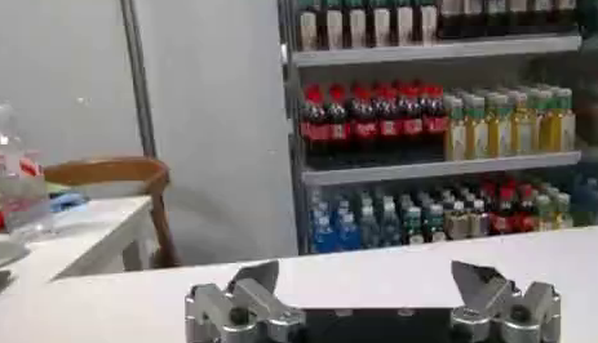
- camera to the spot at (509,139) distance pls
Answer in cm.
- 128.5 centimetres
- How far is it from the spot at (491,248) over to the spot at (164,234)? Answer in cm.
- 116.0 centimetres
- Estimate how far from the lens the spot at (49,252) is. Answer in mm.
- 698 millimetres
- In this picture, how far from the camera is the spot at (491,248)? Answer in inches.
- 21.5 inches
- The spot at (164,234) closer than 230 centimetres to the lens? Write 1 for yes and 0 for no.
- 1
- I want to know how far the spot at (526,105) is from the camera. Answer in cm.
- 126.8 centimetres
